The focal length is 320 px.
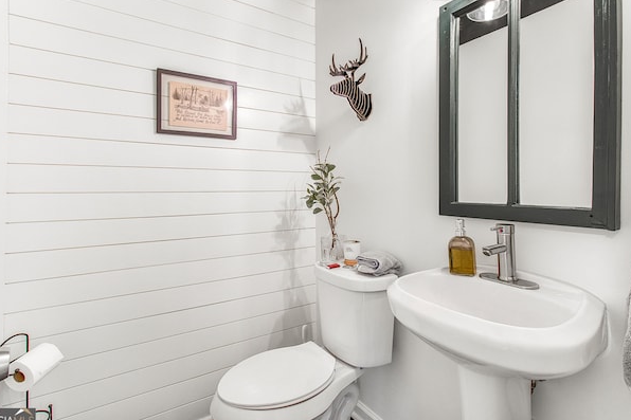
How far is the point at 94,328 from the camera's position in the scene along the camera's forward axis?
4.51ft

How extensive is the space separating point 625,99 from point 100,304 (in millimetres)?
1959

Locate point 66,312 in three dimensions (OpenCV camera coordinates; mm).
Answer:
(-1036, 426, 1316)

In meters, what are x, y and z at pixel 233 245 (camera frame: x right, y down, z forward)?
(-0.45, 0.20, 1.74)

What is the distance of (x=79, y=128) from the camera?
1325 mm

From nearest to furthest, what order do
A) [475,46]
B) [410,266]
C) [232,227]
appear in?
[475,46] < [410,266] < [232,227]

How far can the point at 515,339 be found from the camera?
71cm

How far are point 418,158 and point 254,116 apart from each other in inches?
36.6

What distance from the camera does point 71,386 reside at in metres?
1.32

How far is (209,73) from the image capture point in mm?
1634

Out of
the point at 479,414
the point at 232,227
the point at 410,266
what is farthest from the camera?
the point at 232,227

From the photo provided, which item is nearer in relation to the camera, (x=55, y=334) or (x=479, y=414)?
(x=479, y=414)

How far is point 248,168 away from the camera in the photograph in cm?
177

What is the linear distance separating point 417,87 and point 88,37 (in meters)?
1.42

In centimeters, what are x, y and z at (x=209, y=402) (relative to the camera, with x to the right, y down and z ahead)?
(-56, 101, 169)

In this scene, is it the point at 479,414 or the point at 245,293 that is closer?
the point at 479,414

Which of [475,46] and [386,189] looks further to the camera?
[386,189]

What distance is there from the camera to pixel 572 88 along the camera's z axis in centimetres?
96

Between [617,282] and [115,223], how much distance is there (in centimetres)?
179

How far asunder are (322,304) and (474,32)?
130cm

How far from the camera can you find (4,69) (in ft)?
3.78

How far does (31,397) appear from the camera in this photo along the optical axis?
1.24 m

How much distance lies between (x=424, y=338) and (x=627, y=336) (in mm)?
421
